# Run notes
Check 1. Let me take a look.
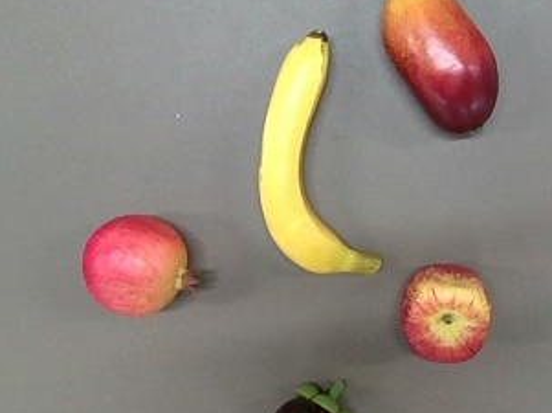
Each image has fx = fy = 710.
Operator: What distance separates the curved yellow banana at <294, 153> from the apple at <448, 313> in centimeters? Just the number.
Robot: 16.3
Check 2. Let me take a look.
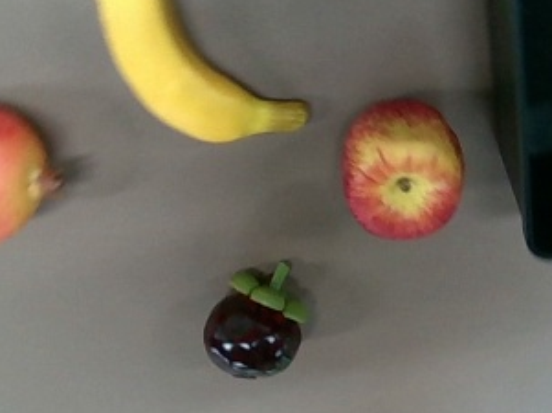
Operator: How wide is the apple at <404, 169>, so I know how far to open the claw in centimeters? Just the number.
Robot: 6.4
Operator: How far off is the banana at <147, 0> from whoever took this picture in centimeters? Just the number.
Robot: 35.5
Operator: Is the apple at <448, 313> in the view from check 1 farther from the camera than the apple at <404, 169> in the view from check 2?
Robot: yes
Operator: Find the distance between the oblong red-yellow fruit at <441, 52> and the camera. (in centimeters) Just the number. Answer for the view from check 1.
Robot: 49.0
